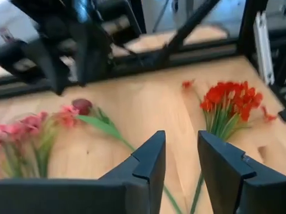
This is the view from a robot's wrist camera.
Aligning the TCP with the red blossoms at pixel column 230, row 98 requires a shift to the right.
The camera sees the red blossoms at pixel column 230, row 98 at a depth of 36.8 centimetres.
